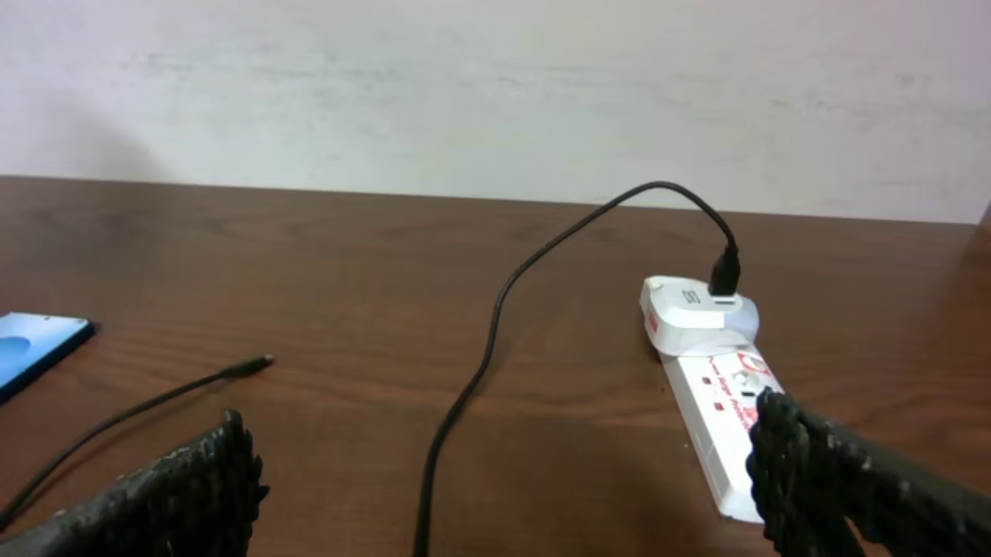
Q: Give the lateral move that would center the gripper on the phone at pixel <39, 338>. In cm, please. Answer in JSON. Use signs: + is left.
A: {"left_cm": 32.7}
Q: How much approach distance remains between the fingertips and the phone at pixel <39, 338>, in cm? Answer in JSON.
A: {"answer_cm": 23.3}
Q: The small black plug at pixel <723, 279>, relative to the gripper: left side or right side? Answer in JSON.
A: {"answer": "right"}
Q: What's the range from the camera to the small black plug at pixel <723, 279>, in cm? Answer in JSON.
A: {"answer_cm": 33.6}
